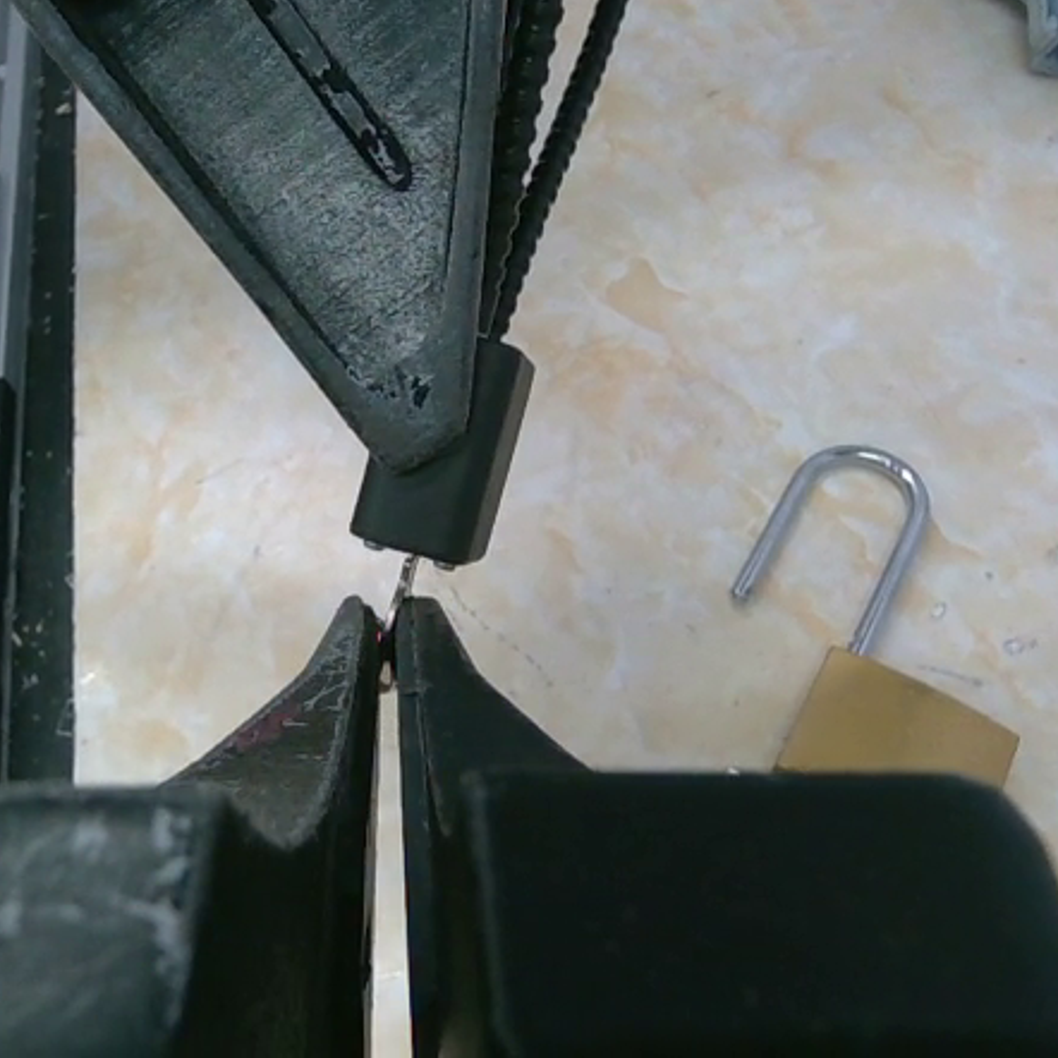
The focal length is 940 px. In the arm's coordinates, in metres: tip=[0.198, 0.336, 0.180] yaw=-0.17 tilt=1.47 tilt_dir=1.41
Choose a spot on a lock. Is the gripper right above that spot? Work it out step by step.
Lock: at (867, 716)
Where the gripper would land: (400, 618)
Gap right in the image ≈ 0.125 m
Gap up in the image ≈ 0.032 m, after correcting for the viewing angle (in raw pixels, the point is below the landing spot)
Image right, in the arm's axes = (cos(yaw), sin(yaw)) = (cos(-0.17), sin(-0.17)) = (0.986, -0.169)
Image up, in the arm's axes = (-sin(yaw), cos(yaw)) = (0.169, 0.986)
Move = gap right × image right + gap up × image up = 0.125 × (0.986, -0.169) + 0.032 × (0.169, 0.986) = (0.129, 0.010) m
New position = tip + move = (0.198, 0.336) + (0.129, 0.010) = (0.327, 0.346) m
Distance to move = √(0.129² + 0.010²) = 0.129 m
Lined up (within 0.02 m)? 0.129 ≥ 0.02, so no
